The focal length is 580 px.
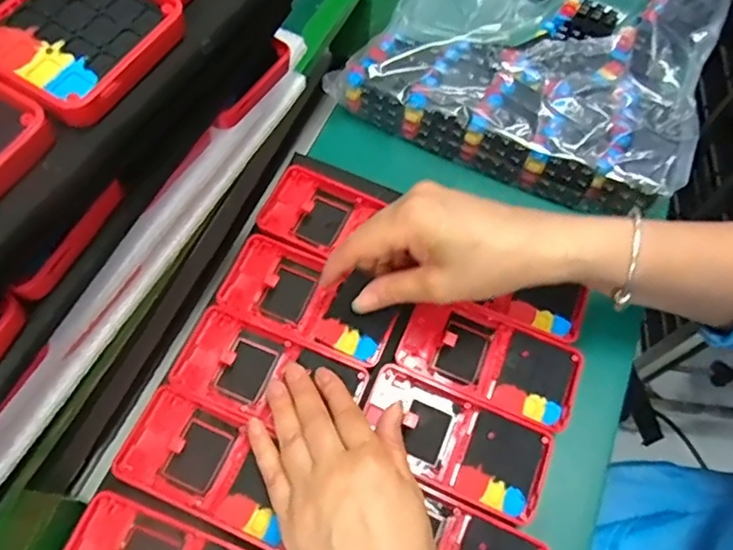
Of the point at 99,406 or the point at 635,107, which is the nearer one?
the point at 99,406

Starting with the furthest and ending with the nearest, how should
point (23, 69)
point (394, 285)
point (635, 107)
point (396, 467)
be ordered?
point (635, 107), point (394, 285), point (396, 467), point (23, 69)

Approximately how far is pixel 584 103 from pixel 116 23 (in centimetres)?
38.4

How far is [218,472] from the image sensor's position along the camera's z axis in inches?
14.54

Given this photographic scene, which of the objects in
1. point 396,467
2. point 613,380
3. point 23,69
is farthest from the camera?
point 613,380

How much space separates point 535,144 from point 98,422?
1.258ft

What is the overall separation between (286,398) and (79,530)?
0.466 ft

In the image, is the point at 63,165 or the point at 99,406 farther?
the point at 99,406

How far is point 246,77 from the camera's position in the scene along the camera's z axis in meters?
0.305

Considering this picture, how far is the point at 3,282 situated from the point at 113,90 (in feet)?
0.265

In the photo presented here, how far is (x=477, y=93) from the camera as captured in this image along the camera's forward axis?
48.1 cm

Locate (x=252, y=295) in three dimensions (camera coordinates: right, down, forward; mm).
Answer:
(-82, 15, 417)

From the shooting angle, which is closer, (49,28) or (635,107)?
(49,28)

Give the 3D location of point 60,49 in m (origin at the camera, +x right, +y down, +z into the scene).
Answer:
(-0.108, -0.079, 0.203)

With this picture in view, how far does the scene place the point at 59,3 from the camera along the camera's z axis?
0.692 ft

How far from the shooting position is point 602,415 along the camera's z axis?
42.1 cm

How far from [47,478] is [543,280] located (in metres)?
0.334

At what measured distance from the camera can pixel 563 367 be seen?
0.403 metres

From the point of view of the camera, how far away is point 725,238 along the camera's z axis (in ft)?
1.182

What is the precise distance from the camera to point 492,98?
48.0 cm

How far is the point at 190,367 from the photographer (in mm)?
390

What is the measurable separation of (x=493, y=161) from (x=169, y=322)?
28.9 cm

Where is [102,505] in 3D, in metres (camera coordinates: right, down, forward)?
(-0.157, 0.137, 0.343)
